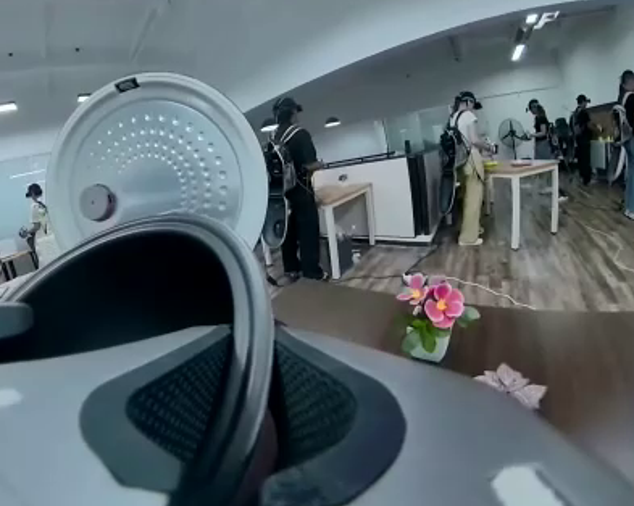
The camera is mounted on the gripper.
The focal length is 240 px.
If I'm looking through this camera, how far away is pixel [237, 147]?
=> Approximately 224 mm.
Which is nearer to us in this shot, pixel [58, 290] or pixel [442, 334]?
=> Pixel [58, 290] is the nearer one.
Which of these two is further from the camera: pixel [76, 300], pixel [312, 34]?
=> My answer is pixel [312, 34].
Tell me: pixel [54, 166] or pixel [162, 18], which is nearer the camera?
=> The nearer one is pixel [54, 166].
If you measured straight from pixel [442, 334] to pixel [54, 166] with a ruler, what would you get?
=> Roughly 548 mm in a straight line.
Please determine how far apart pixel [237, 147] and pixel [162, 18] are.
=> About 4004 mm, straight-line.
